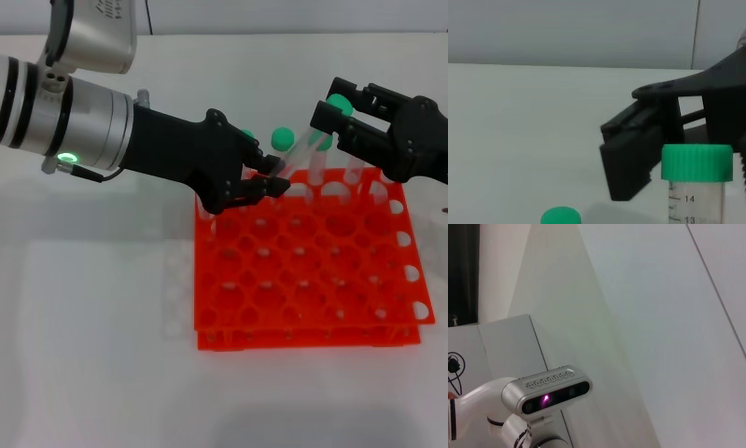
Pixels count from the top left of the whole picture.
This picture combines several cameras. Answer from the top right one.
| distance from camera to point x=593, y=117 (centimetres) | 62.7 |
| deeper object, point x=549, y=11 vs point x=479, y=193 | point x=549, y=11 |
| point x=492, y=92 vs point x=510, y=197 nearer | point x=510, y=197 |
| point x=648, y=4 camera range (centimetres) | 72.9 |
